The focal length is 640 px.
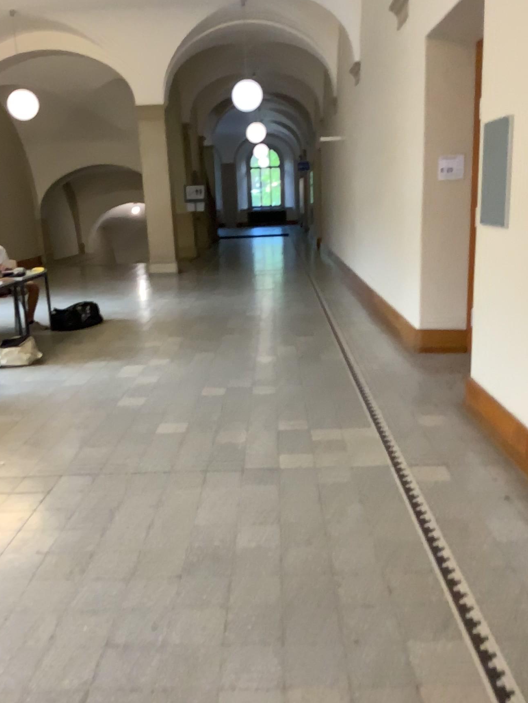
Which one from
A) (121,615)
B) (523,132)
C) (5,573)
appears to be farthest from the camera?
(523,132)

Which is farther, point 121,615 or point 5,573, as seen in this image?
point 5,573

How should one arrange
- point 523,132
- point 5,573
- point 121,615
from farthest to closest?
point 523,132 → point 5,573 → point 121,615

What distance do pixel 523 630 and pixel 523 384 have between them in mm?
1569

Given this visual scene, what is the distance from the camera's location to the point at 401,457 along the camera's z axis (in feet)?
11.9

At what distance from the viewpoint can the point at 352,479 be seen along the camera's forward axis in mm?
3374

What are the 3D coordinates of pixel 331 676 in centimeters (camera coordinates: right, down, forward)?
(21, 101, 200)

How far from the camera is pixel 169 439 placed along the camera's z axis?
158 inches

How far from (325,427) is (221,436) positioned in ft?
2.19

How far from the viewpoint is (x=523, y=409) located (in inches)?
135

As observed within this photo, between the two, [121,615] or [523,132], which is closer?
[121,615]

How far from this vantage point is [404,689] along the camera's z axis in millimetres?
1933

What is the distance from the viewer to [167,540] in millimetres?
2817

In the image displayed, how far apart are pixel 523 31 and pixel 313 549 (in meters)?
2.73

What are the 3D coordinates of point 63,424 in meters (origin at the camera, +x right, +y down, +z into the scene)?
(-1.36, 0.50, 4.34)

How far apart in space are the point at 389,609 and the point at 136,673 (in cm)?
90

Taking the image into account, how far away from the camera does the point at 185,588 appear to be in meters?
2.46

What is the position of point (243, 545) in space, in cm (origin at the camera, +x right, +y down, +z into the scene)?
(-9, 84, 275)

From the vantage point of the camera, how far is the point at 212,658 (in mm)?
2090

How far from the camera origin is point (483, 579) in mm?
2449

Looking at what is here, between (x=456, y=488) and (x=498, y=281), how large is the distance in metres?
1.26

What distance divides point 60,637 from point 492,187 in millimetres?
3131
